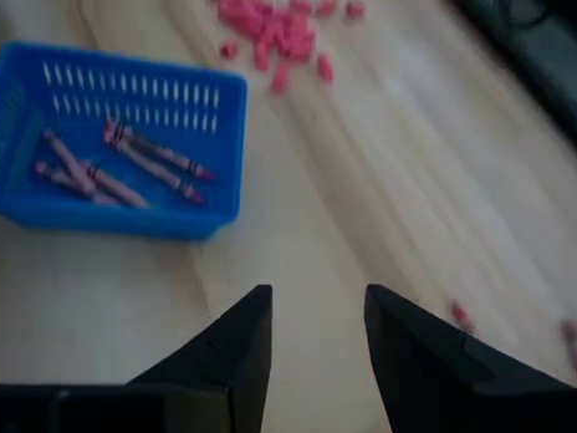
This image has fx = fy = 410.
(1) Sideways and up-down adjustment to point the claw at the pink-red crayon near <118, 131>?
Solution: left by 13.1 cm, up by 1.7 cm
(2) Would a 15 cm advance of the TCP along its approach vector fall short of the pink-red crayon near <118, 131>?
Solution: yes
